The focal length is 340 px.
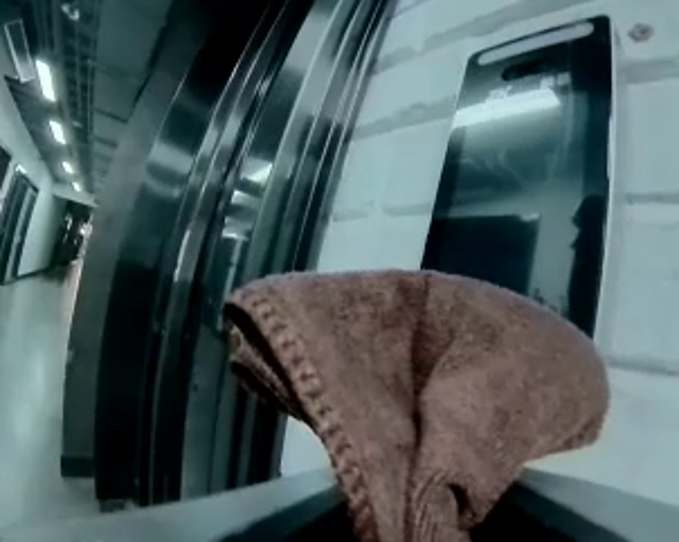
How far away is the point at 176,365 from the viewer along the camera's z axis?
1040 millimetres

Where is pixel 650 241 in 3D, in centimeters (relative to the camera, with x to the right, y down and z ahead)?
(10.7, -1.2, 8.6)

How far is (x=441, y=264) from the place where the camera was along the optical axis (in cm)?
12.7

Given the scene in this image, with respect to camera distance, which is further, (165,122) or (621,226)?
(165,122)

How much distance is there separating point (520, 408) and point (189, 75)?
247.0 centimetres

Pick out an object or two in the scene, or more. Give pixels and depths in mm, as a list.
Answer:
- cloth (421, 390): 74 mm

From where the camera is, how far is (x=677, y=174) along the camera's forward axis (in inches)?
3.21

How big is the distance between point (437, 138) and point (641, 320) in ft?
0.476

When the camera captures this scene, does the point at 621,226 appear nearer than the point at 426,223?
Yes

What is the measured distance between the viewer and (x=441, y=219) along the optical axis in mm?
133

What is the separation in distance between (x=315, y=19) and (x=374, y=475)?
0.367 meters

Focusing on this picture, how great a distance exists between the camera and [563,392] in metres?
0.073

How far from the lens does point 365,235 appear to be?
21.2 cm

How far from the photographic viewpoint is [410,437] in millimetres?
69

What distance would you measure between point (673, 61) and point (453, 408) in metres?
0.166

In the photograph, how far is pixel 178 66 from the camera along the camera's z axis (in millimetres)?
2003

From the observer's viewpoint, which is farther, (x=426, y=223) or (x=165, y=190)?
(x=165, y=190)

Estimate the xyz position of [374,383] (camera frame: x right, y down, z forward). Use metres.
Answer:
(0.007, 0.024, 0.072)
